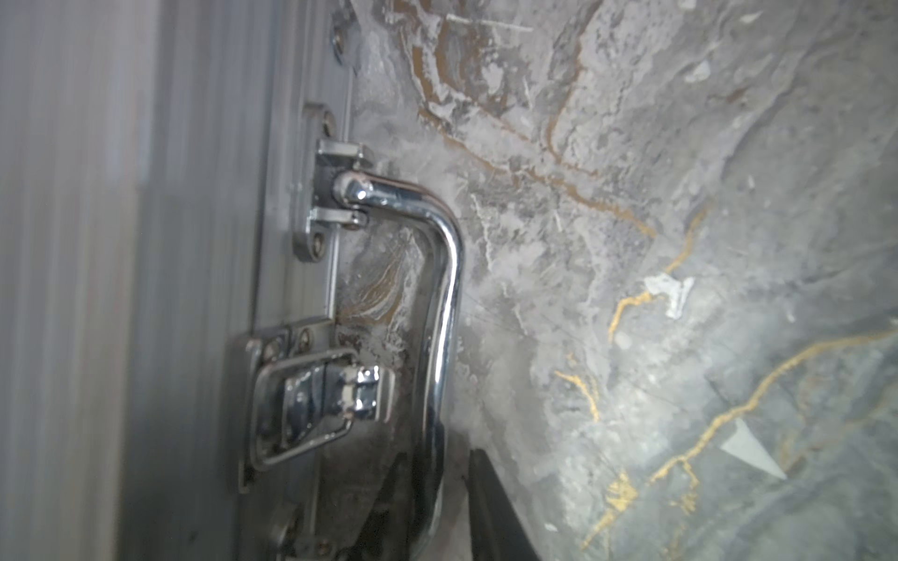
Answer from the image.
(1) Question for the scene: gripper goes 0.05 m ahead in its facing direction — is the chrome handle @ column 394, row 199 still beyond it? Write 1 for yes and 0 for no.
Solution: 0
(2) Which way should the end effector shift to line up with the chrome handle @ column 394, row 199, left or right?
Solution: Left.
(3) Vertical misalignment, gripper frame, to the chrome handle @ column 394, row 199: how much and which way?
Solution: Up 0.068 m.
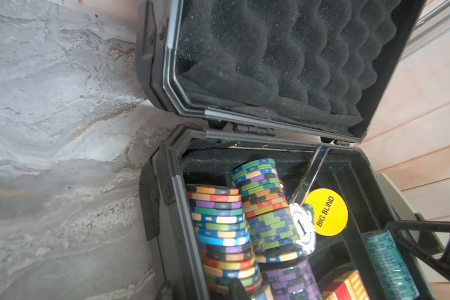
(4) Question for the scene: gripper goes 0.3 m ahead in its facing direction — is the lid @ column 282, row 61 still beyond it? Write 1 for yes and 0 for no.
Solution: 0
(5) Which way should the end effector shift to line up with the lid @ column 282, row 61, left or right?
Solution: Right.
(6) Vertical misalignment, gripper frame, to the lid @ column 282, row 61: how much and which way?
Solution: Up 0.091 m.
